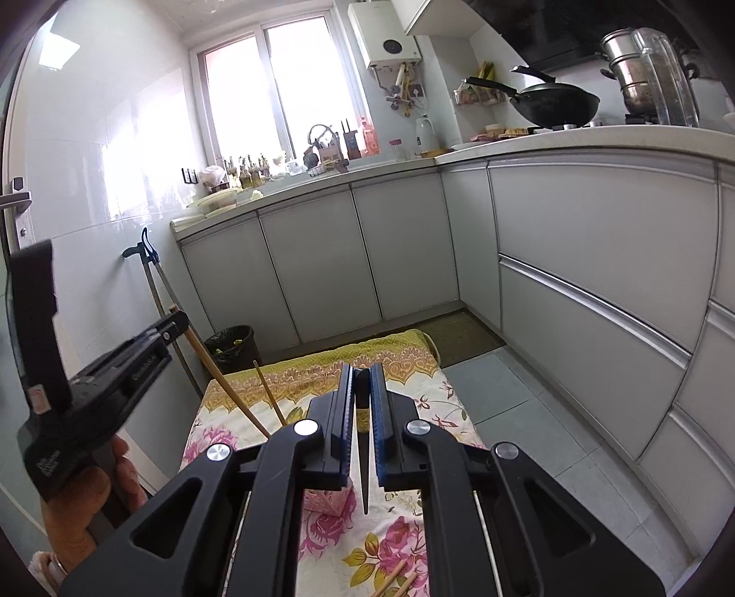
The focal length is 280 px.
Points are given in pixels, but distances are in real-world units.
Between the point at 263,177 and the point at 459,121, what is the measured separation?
1203mm

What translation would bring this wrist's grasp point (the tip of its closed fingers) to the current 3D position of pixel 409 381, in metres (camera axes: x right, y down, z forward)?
(0.099, 0.129, 0.455)

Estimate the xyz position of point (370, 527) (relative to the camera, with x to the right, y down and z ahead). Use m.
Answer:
(0.011, 0.315, 0.307)

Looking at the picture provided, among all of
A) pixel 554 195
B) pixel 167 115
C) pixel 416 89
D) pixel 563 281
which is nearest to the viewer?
pixel 554 195

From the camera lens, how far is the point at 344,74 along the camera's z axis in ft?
4.71

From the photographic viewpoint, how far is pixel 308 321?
1.30m

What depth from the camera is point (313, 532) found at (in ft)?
1.02

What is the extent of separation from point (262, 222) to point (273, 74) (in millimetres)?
1256

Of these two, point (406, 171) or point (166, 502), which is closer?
point (166, 502)

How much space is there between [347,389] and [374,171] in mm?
1137

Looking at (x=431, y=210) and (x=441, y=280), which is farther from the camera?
(x=441, y=280)

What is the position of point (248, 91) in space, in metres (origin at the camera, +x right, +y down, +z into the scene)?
(-0.774, -1.445, 1.411)

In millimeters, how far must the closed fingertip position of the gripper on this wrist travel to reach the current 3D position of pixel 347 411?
38

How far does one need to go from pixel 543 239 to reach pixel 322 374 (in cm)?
67.8

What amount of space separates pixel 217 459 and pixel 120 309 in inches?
34.89

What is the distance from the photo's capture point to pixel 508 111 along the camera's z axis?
1119 mm

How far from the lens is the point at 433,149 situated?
1.46 metres

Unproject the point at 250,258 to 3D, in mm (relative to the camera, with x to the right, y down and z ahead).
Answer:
(-483, -194, 1149)

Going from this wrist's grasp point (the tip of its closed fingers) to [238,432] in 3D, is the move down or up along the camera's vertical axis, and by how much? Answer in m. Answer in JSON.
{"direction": "down", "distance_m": 0.246}

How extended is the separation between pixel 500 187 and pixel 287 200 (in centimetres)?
81.5

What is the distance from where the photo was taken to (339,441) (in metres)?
0.08

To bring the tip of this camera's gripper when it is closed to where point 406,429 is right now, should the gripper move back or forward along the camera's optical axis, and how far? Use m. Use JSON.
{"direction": "back", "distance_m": 0.052}

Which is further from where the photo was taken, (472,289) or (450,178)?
(472,289)

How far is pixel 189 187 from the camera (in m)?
1.26

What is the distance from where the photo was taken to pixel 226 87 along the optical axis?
1.36 m

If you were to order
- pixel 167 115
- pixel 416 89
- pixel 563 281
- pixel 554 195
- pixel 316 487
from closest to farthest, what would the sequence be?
pixel 316 487 < pixel 554 195 < pixel 563 281 < pixel 167 115 < pixel 416 89

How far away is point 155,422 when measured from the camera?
2.085 ft
